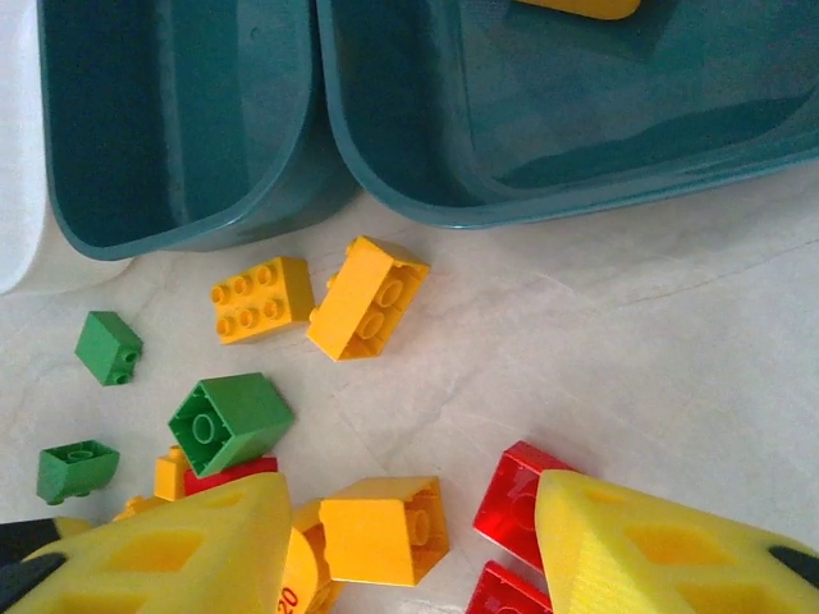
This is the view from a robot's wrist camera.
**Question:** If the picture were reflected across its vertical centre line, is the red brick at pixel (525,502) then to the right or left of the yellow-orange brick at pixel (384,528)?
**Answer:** left

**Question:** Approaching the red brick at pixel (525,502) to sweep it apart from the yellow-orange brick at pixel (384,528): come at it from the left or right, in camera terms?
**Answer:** left

